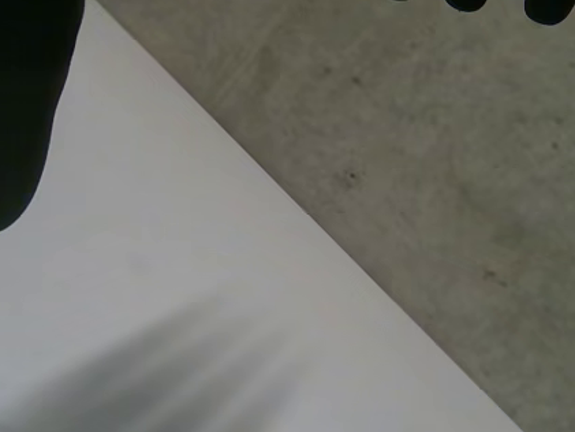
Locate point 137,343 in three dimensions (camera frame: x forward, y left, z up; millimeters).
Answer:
(325, 89, -75)

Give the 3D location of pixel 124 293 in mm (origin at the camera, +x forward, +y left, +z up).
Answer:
(350, 104, -49)

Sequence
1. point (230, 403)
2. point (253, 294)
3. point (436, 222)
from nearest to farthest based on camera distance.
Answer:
point (230, 403)
point (253, 294)
point (436, 222)

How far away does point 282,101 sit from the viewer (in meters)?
0.698

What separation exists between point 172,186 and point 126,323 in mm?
192

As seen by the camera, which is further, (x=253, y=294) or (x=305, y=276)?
(x=305, y=276)

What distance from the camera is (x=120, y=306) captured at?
0.338 metres

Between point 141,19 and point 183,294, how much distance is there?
1.699ft

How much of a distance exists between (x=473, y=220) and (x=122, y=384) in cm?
46.1

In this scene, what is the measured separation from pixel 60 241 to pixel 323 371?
0.733ft

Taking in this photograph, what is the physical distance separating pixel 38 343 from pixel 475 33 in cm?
54.1

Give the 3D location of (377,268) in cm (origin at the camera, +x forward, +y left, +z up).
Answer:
(68.0, -11.4, -6.6)

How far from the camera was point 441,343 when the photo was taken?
0.662 m

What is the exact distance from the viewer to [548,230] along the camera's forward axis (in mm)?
599

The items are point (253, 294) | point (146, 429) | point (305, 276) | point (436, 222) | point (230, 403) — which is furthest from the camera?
point (436, 222)

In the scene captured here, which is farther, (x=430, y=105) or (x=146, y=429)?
(x=430, y=105)

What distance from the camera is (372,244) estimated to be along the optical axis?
2.225ft

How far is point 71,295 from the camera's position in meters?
0.318

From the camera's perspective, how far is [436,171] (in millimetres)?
636

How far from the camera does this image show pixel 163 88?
68.7 centimetres

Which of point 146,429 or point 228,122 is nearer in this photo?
point 146,429

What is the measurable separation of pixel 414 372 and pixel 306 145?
0.305m

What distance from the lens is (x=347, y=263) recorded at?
26.17 inches
